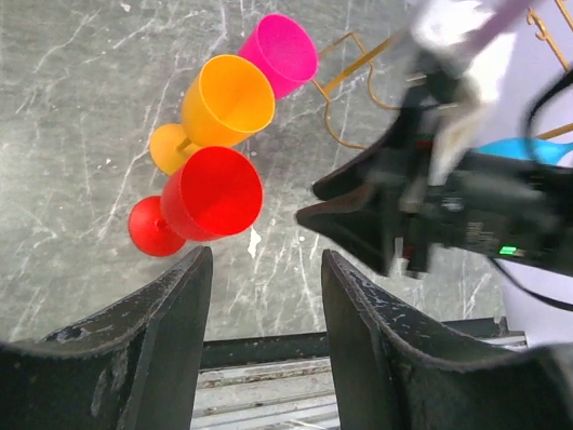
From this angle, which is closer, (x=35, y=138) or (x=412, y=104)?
(x=412, y=104)

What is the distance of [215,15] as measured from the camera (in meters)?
0.628

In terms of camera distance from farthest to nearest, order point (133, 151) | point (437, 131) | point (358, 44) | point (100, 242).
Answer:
point (358, 44) > point (133, 151) > point (100, 242) > point (437, 131)

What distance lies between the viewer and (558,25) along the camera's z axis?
88.5 centimetres

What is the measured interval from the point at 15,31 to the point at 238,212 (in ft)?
1.099

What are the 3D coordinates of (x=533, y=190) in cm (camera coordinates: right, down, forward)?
(12.7, -1.3, 22.1)

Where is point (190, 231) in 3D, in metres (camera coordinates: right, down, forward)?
(-0.086, 0.015, 0.375)

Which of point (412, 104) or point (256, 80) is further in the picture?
point (256, 80)

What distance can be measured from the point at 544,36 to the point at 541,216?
35.6cm

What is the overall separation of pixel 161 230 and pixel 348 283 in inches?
16.43

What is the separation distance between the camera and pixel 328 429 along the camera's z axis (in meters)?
0.572

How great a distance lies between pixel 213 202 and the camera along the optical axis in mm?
438

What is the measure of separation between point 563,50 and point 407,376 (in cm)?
104.4

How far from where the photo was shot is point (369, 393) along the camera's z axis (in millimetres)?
83

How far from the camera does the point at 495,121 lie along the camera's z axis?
3.213 feet

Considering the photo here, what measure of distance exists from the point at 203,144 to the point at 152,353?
37.8 cm

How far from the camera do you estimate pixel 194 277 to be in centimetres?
11.9

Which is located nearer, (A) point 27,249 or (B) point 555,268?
(B) point 555,268

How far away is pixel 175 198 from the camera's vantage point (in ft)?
1.179

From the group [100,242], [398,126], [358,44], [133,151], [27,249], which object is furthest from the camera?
[358,44]

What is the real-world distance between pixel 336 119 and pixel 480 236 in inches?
20.75

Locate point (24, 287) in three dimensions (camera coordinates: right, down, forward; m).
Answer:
(-0.261, 0.072, 0.409)

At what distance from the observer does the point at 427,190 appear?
0.710 feet
